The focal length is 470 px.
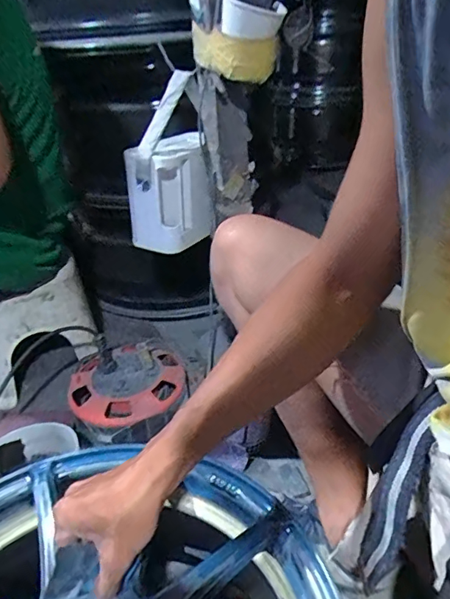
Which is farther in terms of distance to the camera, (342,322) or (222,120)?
(222,120)

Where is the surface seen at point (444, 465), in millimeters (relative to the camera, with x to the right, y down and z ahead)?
(156, 119, 339)

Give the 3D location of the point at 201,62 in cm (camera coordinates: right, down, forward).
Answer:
(-3.3, -33.1, 66.2)

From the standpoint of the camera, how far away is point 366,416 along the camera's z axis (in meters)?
0.48

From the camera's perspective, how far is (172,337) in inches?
42.17

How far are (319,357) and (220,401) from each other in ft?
0.31

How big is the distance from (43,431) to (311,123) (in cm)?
140.1

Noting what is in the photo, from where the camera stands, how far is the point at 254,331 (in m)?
0.42

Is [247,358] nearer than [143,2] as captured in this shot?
Yes

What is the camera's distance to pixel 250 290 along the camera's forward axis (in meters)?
0.55

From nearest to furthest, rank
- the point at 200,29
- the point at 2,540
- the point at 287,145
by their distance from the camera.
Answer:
the point at 2,540 < the point at 200,29 < the point at 287,145

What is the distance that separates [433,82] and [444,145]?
0.04m

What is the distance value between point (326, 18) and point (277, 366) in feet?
4.40

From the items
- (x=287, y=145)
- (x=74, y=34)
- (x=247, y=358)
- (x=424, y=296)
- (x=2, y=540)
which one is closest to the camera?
(x=424, y=296)

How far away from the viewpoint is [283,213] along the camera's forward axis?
5.087 ft

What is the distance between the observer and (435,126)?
0.27 m

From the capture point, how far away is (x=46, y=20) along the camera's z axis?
0.74 meters

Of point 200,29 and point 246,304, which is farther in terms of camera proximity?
point 200,29

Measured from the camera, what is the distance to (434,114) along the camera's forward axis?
0.881ft

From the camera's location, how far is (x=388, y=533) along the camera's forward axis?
16.78 inches

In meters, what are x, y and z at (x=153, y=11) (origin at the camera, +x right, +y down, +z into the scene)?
(-0.117, -0.475, 0.783)

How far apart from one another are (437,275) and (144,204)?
49.7 centimetres

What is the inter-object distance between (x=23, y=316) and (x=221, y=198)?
0.41 meters
